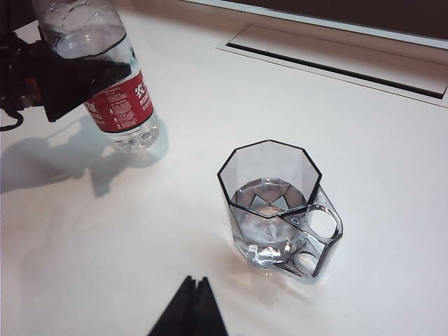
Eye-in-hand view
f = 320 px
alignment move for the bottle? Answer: 12.3 cm to the left and 4.0 cm up
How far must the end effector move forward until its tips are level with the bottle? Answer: 23.3 cm
